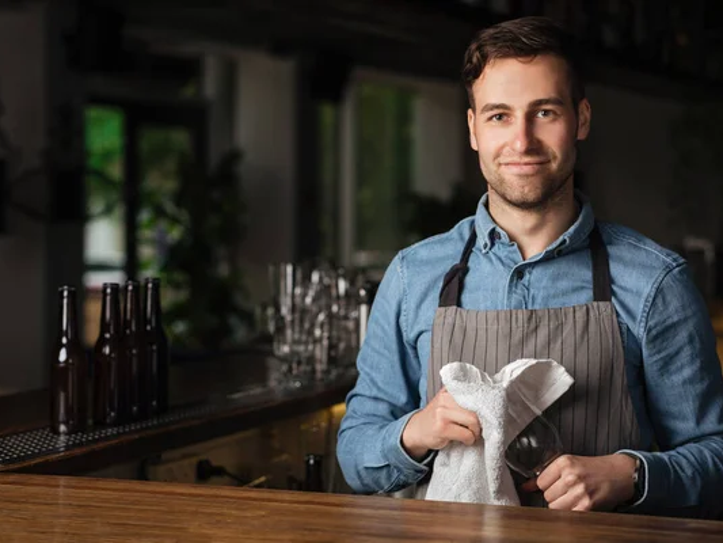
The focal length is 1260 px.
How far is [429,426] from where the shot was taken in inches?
74.9

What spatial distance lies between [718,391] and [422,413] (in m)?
0.48

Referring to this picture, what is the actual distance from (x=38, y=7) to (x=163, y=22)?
0.76 meters

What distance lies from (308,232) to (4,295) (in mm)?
3173

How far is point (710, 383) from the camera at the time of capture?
198 centimetres

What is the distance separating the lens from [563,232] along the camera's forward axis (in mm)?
2037

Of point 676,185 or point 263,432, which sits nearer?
point 263,432

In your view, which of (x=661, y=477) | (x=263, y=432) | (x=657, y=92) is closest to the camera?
(x=661, y=477)

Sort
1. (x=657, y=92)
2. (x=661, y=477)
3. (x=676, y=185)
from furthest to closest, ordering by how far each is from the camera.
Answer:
(x=676, y=185) > (x=657, y=92) > (x=661, y=477)

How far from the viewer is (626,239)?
6.75 feet

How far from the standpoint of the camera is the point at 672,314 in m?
1.98

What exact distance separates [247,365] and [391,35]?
1741 millimetres

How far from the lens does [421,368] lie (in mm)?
2133

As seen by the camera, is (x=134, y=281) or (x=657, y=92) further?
(x=657, y=92)

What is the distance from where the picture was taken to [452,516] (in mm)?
1756

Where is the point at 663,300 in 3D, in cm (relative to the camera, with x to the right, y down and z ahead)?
(48, 5, 199)

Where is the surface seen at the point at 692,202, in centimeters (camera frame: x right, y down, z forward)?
(313, -65, 1189)

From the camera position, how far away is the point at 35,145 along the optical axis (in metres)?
7.19

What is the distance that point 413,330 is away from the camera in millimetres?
2109

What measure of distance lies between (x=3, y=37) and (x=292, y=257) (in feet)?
10.2

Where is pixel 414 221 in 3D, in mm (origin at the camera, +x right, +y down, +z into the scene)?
(415, -389, 9867)

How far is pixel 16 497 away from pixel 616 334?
0.97 m

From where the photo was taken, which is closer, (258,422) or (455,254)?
(455,254)
